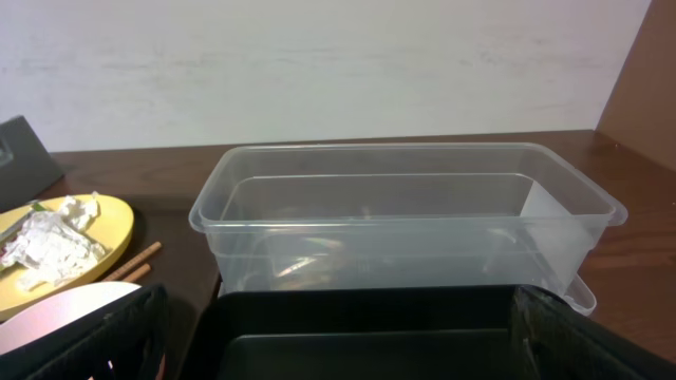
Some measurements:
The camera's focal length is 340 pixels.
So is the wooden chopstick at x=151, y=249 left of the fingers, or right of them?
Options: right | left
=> left
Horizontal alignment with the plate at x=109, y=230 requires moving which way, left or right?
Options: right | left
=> left
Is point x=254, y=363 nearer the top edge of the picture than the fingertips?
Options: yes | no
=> no
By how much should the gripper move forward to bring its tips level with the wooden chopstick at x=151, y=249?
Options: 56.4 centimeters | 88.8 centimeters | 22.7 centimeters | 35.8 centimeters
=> 22.7 centimeters
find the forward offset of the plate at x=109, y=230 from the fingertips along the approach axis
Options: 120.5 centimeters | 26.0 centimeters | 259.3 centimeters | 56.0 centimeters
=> 26.0 centimeters
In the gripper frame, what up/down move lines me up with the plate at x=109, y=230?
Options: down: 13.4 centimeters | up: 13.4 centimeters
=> down: 13.4 centimeters
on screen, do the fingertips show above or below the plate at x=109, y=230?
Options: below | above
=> below
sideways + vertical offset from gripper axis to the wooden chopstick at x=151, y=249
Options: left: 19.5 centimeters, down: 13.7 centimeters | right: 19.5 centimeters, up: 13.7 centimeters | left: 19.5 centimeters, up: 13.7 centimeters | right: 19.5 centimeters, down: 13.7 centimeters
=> left: 19.5 centimeters, down: 13.7 centimeters
